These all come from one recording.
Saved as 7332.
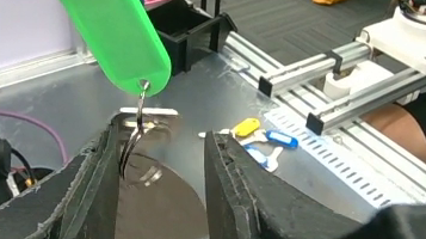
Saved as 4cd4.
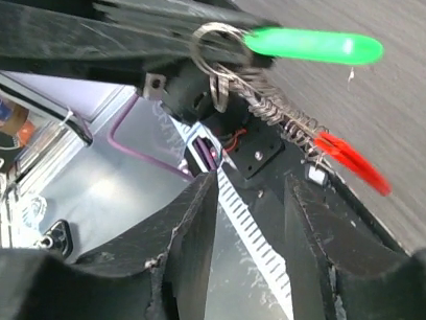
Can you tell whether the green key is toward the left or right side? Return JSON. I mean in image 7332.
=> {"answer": "left"}
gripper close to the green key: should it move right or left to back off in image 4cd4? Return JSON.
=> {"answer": "left"}
